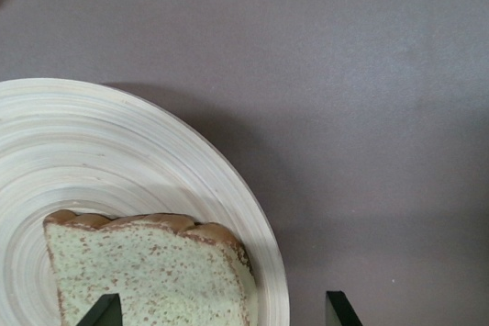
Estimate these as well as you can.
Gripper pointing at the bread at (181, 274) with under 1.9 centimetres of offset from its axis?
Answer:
Nope
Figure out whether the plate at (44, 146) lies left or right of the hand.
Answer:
It's left for the plate at (44, 146).
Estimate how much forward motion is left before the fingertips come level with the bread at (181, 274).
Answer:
Around 58 millimetres forward.
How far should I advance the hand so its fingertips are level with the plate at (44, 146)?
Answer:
About 80 millimetres along the axis.
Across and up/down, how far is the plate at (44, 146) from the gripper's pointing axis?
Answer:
It's 123 millimetres left and 67 millimetres up.
